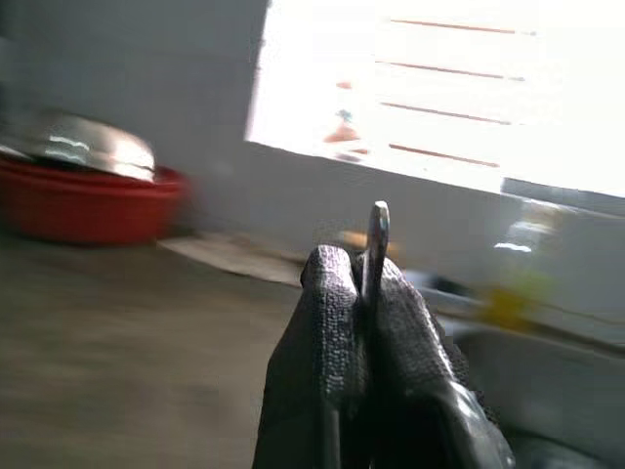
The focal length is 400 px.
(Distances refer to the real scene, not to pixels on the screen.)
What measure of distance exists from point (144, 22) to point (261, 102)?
0.32 m

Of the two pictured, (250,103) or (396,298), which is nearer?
(396,298)

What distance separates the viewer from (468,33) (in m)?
0.78

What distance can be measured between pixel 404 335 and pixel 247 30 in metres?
0.87

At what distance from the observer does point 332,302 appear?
0.07 meters

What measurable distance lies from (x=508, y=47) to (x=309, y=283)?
86.1 cm

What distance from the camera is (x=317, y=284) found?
0.239 ft

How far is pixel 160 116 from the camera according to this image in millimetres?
861

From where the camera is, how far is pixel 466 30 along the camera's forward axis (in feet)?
2.57

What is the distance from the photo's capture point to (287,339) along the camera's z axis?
0.07 metres

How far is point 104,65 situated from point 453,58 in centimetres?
75.9

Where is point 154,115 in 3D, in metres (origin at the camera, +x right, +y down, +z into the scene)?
(-0.347, -0.251, 0.865)

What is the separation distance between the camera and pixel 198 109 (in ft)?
2.76

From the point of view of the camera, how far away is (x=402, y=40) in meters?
0.81

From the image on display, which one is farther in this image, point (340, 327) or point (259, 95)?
point (259, 95)

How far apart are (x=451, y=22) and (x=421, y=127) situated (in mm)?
211

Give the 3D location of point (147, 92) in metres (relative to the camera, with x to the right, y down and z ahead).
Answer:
(-0.363, -0.303, 0.866)

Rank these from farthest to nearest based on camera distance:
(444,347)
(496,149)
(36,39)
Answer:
(36,39) > (496,149) > (444,347)

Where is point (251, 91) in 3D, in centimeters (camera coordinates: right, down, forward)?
(-12.8, -28.7, 81.5)

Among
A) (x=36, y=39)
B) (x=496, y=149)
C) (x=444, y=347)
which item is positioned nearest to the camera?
(x=444, y=347)

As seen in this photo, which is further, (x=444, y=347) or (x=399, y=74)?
(x=399, y=74)

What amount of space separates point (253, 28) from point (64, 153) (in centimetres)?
45.4

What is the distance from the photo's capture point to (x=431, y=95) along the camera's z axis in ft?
2.65
